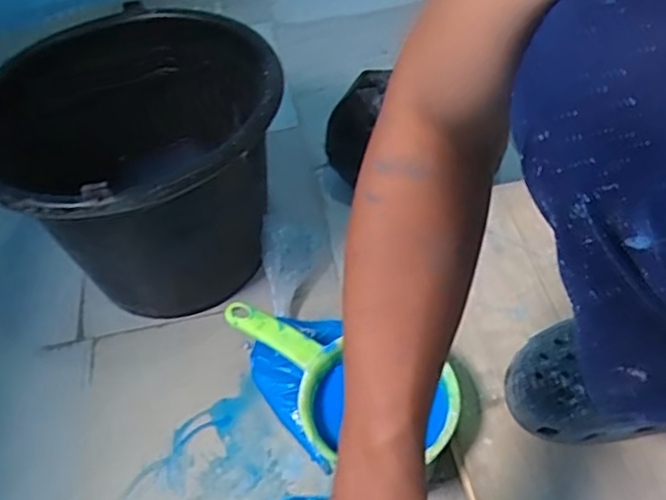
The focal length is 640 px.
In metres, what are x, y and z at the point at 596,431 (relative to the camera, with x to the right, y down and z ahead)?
(0.221, 0.152, 0.548)

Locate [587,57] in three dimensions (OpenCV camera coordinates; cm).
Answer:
(9.7, -7.3, 24.2)

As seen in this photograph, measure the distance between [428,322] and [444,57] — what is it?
0.477ft

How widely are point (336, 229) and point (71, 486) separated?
1.374ft

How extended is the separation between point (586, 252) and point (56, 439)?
60.0 centimetres

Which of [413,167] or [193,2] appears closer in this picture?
[413,167]

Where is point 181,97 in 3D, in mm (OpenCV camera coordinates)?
(-201, -203, 844)

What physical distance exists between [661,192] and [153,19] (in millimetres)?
703

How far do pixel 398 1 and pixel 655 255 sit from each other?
3.466ft

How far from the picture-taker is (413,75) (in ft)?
1.124

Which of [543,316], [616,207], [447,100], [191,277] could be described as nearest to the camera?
[616,207]

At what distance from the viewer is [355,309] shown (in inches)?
15.27

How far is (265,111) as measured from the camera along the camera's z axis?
2.040 ft

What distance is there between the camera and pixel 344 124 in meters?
0.833

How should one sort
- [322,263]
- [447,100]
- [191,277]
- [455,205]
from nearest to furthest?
[447,100] < [455,205] < [191,277] < [322,263]

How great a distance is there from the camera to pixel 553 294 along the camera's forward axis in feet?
2.208

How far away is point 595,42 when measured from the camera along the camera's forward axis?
23.9cm

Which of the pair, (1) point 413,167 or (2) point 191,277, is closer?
(1) point 413,167

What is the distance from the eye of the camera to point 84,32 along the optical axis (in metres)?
0.770

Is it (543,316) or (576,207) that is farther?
(543,316)

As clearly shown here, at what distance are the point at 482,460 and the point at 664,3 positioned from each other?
17.18 inches

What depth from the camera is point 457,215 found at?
0.370 metres

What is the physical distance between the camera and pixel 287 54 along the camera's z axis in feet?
3.673
